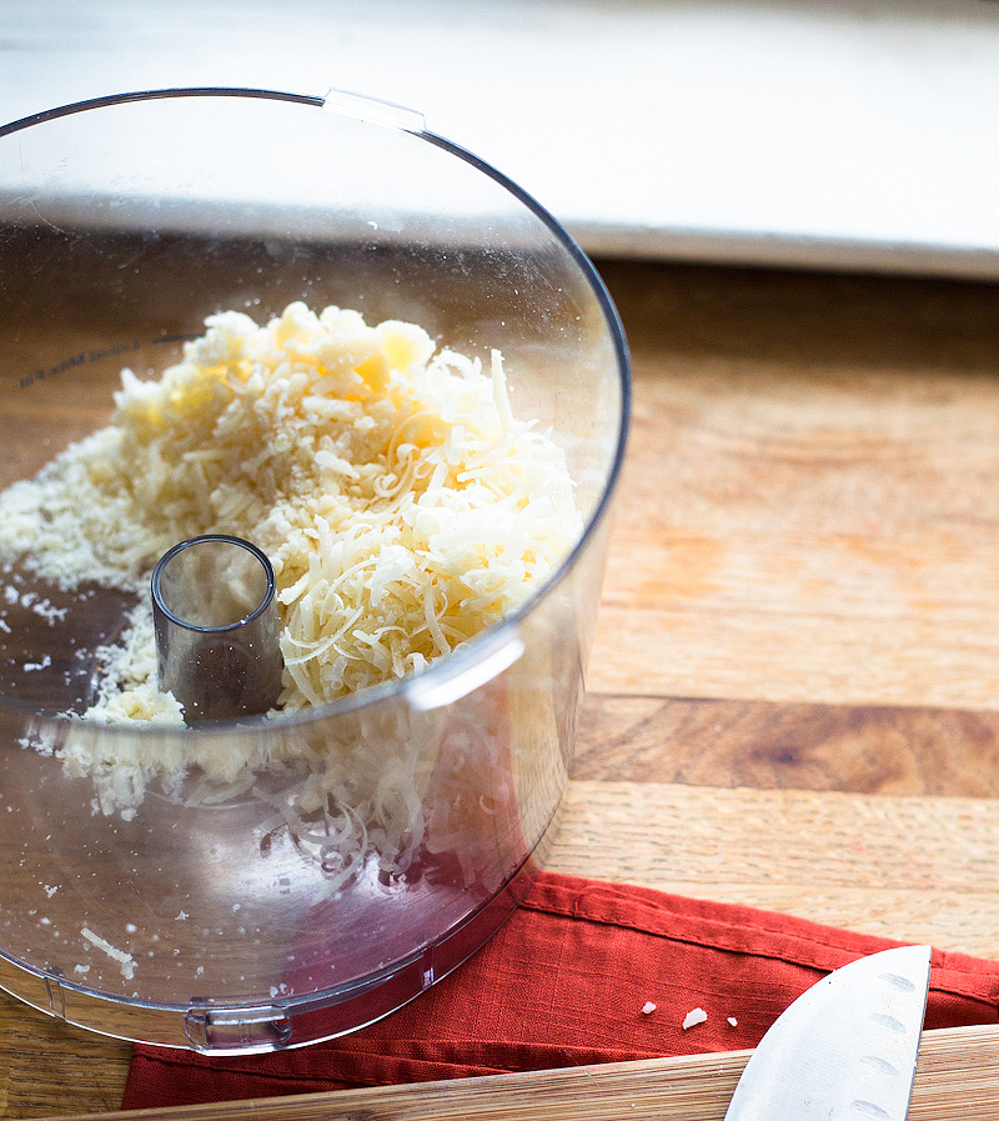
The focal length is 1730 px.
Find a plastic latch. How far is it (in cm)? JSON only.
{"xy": [237, 1027], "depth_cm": 55.2}
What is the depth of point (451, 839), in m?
0.547
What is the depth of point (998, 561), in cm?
72.2
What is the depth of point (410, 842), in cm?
54.1
